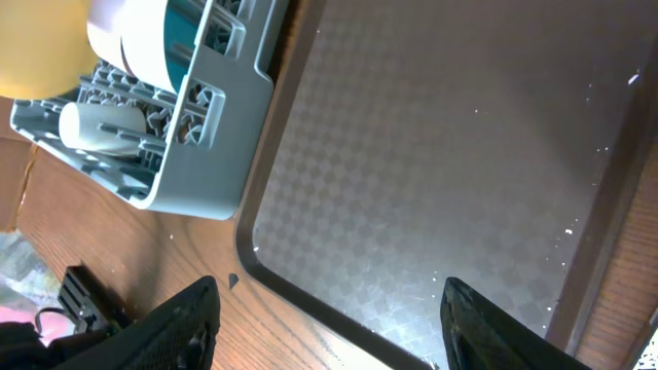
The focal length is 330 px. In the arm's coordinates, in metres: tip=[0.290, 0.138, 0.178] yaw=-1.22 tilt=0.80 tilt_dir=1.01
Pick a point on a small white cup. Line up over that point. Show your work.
Small white cup: pixel (80, 116)
Spot straight below the gripper: (458, 267)
Error right in the image ≈ -0.409 m
Error up in the image ≈ 0.168 m
Image right, in the arm's axes = (cos(yaw), sin(yaw)) = (cos(-1.22), sin(-1.22)) = (0.344, -0.939)
Image up, in the arm's axes = (-sin(yaw), cos(yaw)) = (0.939, 0.344)
Move = error right × image right + error up × image up = -0.409 × (0.344, -0.939) + 0.168 × (0.939, 0.344) = (0.017, 0.442) m
Target = tip + move = (0.290, 0.138) + (0.017, 0.442) = (0.307, 0.580) m
Length of the move = √(0.017² + 0.442²) = 0.442 m
Already lined up (within 0.02 m)? 0.442 ≥ 0.02, so no
